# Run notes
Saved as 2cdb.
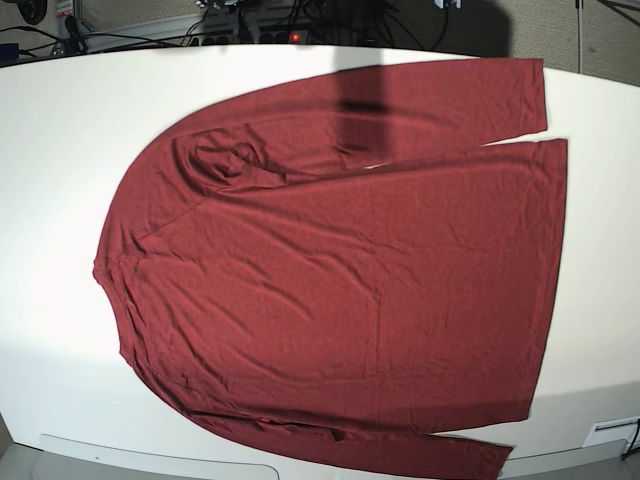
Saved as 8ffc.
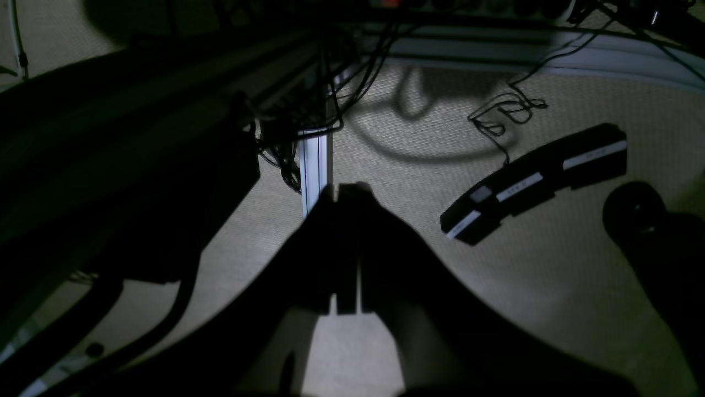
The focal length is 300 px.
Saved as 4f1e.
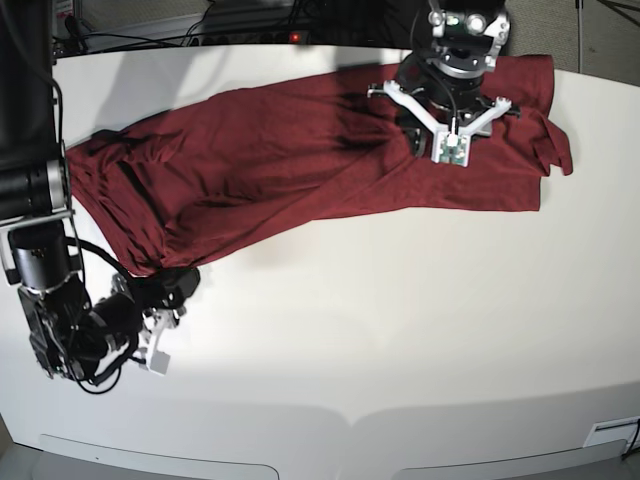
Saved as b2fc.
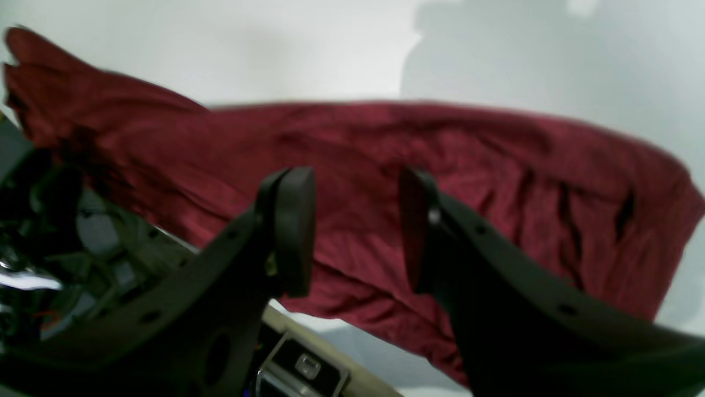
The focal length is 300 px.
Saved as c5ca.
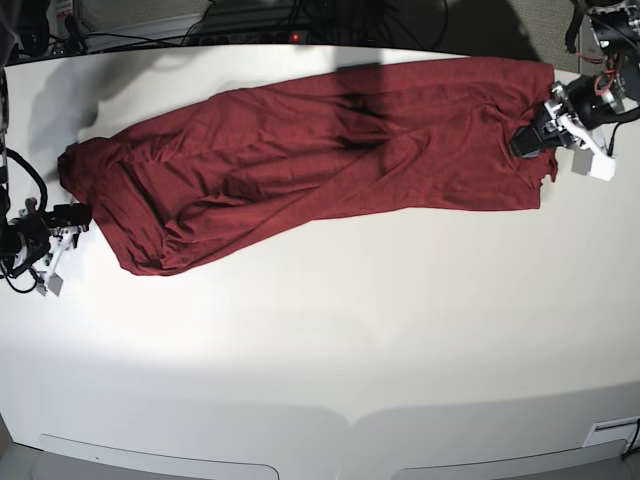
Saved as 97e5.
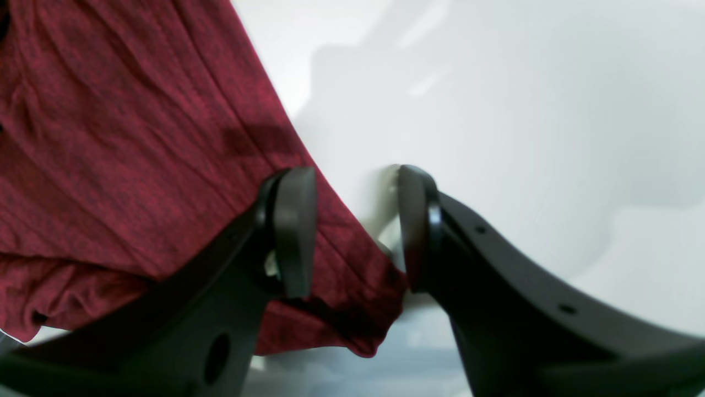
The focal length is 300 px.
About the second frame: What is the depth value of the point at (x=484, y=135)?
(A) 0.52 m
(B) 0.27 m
A
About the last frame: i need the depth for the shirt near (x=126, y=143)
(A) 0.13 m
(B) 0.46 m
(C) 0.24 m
A
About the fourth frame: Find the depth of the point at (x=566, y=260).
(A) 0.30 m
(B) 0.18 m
B
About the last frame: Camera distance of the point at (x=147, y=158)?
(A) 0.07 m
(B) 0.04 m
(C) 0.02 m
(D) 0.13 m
D
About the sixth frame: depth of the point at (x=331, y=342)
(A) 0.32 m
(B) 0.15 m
B
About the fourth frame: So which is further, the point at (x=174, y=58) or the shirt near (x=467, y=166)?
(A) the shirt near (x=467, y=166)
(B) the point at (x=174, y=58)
B
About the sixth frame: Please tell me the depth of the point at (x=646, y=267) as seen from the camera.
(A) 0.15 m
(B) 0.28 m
A
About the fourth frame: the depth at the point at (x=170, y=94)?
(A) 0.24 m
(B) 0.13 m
A
